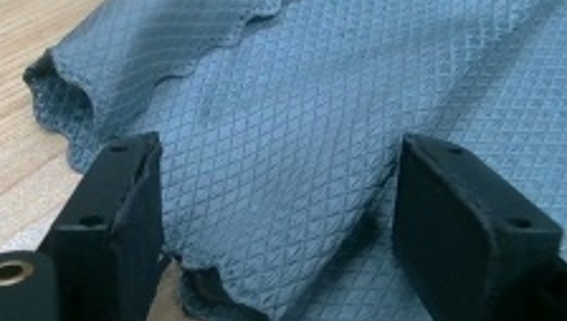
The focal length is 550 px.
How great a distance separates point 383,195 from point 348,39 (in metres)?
0.04

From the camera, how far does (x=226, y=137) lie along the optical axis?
4.07 inches

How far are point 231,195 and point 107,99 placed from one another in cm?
3.4

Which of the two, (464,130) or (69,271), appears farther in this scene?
(464,130)

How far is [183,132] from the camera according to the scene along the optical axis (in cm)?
10.6

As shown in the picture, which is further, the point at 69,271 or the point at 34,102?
the point at 34,102

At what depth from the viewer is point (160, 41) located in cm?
11.8

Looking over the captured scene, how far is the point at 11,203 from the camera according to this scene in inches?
4.40

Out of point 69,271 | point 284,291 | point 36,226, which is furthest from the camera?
point 36,226

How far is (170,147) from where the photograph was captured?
0.336 ft

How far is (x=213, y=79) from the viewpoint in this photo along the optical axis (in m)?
0.12

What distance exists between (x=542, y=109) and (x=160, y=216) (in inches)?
3.10

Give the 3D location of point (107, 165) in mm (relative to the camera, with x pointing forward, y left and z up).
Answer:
(83, 27, -1)

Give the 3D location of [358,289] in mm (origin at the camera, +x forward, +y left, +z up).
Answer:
(93, -12, -21)

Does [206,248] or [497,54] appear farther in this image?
[497,54]

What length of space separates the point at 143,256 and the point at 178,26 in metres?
0.06

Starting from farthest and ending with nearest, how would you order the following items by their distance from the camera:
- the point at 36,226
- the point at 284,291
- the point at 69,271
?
the point at 36,226 > the point at 284,291 > the point at 69,271

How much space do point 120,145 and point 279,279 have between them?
34mm

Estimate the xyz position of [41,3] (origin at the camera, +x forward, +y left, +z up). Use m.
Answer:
(0.141, 0.065, 0.042)

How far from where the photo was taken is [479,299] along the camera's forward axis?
73 mm

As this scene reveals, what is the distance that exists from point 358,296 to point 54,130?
69mm

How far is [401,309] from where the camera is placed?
0.300 feet

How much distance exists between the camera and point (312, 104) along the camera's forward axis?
0.11 meters
